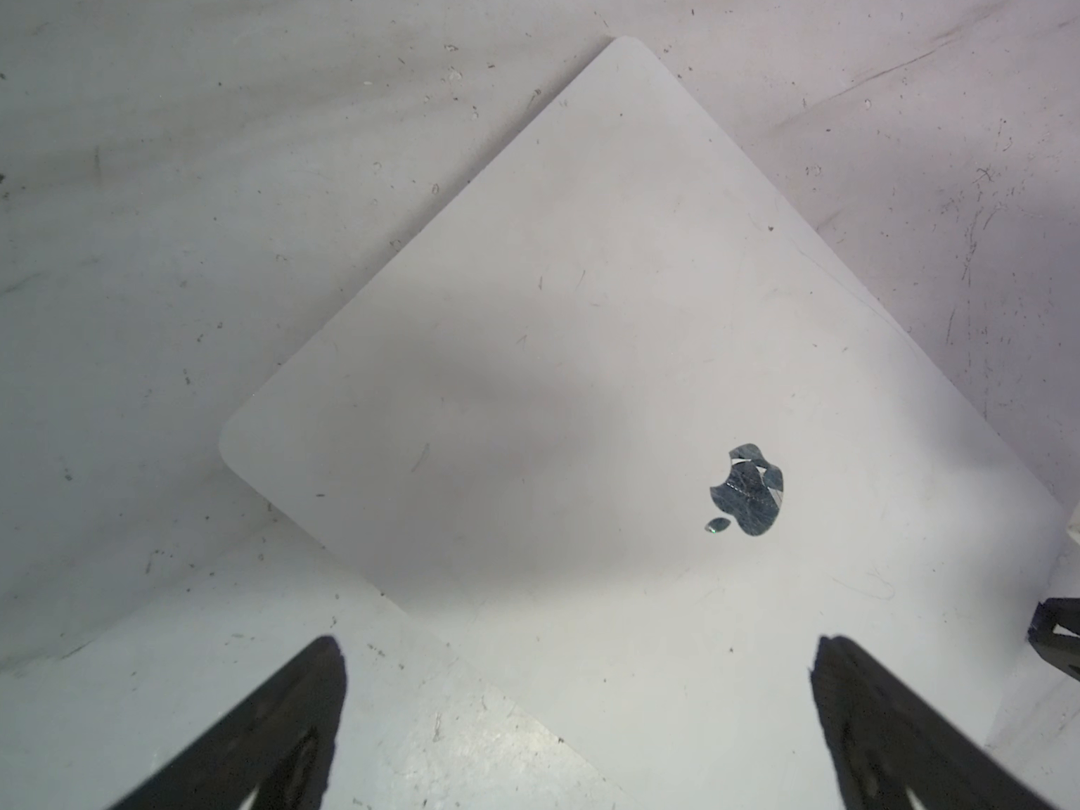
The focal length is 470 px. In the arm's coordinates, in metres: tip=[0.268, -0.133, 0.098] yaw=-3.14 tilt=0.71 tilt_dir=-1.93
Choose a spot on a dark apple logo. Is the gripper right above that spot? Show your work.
Dark apple logo: at (747, 497)
Spot straight below the gripper: (530, 596)
Gap right in the picture ≈ 0.084 m
Gap up in the picture ≈ 0.031 m
Picture right, in the arm's axes = (cos(yaw), sin(yaw)) = (cos(-3.14), sin(-3.14)) = (-1.000, -0.002)
Picture up, in the arm's axes = (-sin(yaw), cos(yaw)) = (0.002, -1.000)
Move = gap right × picture right + gap up × picture up = 0.084 × (-1.000, -0.002) + 0.031 × (0.002, -1.000) = (-0.084, -0.031) m
New position = tip + move = (0.268, -0.133) + (-0.084, -0.031) = (0.184, -0.164) m
Length of the move = √((-0.084)² + (-0.031)²) = 0.090 m
Lined up (within 0.02 m)? 0.090 ≥ 0.02, so no
